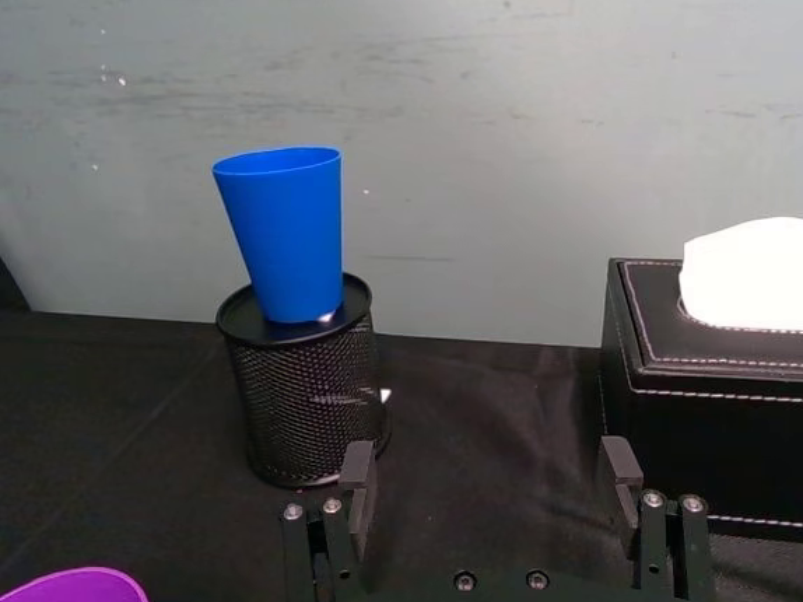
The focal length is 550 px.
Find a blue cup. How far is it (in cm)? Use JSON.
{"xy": [281, 195], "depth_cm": 25.1}
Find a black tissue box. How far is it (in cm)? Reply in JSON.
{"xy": [772, 423], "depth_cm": 24.0}
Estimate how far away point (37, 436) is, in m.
0.358
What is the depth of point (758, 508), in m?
0.263
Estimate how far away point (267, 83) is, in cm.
66.5
